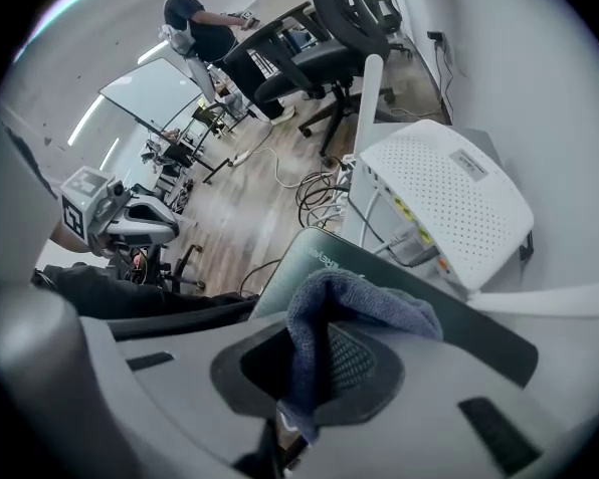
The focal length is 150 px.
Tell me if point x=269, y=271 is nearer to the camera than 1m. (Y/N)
Y.
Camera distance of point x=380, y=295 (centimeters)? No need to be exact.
Roughly 7cm.
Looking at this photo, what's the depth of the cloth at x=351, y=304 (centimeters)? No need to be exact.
Roughly 8cm.
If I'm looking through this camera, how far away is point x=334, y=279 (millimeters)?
Roughly 84mm.
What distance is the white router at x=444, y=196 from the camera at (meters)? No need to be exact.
Roughly 0.10m.
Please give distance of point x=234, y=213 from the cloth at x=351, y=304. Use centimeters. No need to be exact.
Roughly 120cm.
